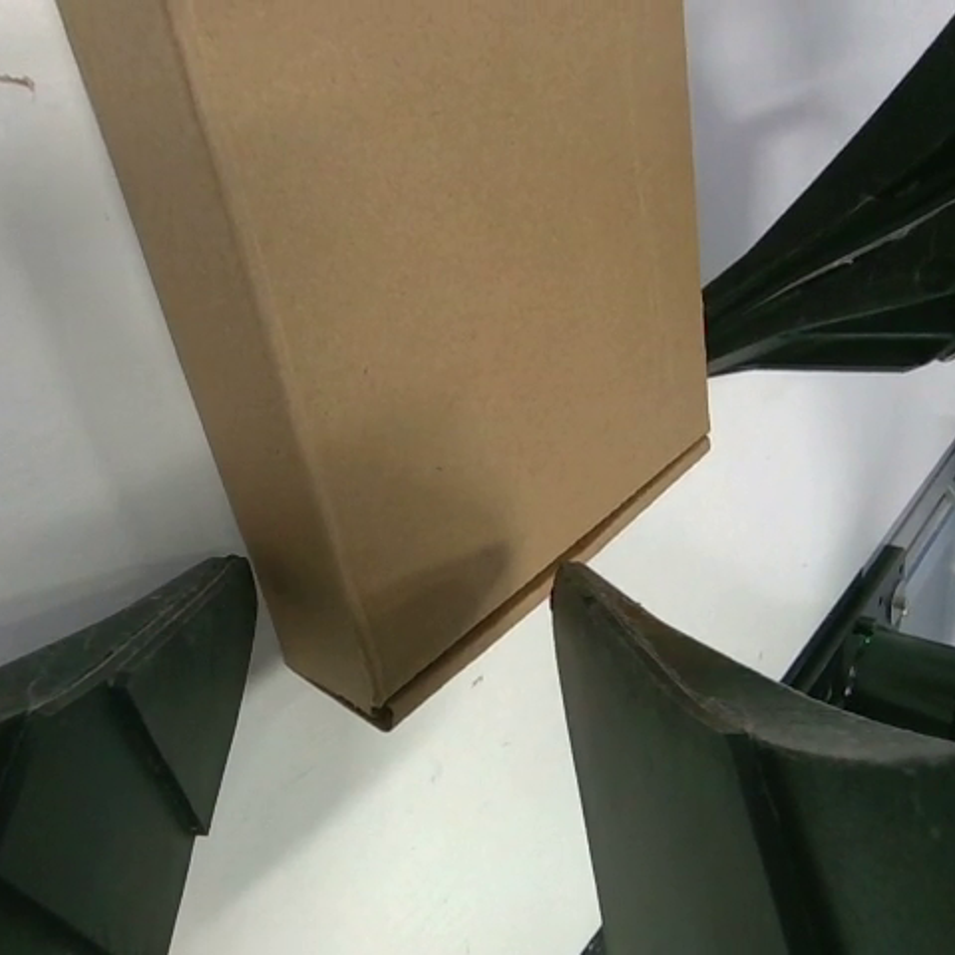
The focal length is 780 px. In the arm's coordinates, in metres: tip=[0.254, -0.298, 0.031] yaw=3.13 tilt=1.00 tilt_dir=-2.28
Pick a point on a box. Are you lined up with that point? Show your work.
Box: pixel (416, 219)
Going straight down, the gripper lands at: (398, 569)
Error right in the picture: about -0.005 m (as if seen from straight overhead; perspective puts the point's pixel right of the landing spot)
Error up in the picture: about 0.063 m
Picture right, in the arm's axes = (cos(yaw), sin(yaw)) = (cos(3.13), sin(3.13)) = (-1.000, 0.012)
Picture up, in the arm's axes = (-sin(yaw), cos(yaw)) = (-0.012, -1.000)
Move = error right * picture right + error up * picture up = -0.005 * (-1.000, 0.012) + 0.063 * (-0.012, -1.000) = (0.004, -0.063) m
Target = tip + move = (0.254, -0.298) + (0.004, -0.063) = (0.258, -0.361) m
Distance to move = sqrt(0.004^2 + (-0.063)^2) = 0.063 m
Lined up (within 0.02 m)? 0.063 >= 0.02, so no
